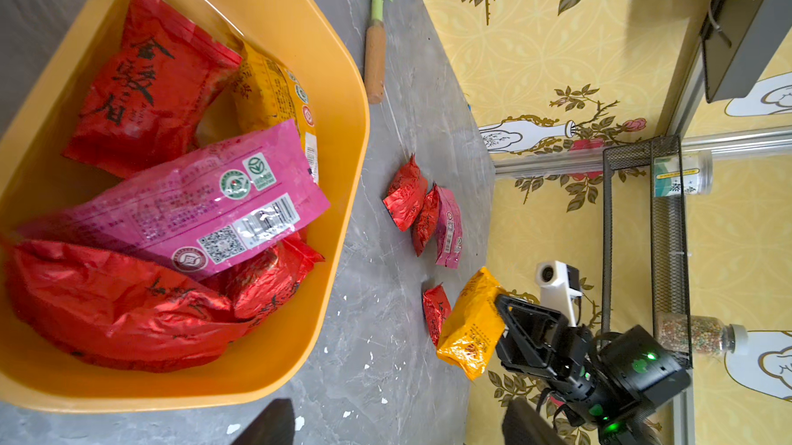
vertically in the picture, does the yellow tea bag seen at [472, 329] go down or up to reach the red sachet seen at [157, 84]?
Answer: up
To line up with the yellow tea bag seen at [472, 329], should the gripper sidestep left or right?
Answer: right
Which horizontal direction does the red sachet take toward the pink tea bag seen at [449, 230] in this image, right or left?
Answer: right
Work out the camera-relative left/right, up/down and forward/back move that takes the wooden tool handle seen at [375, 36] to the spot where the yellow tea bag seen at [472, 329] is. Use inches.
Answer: 4.1 right, 12.2 down, 1.3 back
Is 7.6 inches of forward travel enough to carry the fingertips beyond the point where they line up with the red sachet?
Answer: Yes
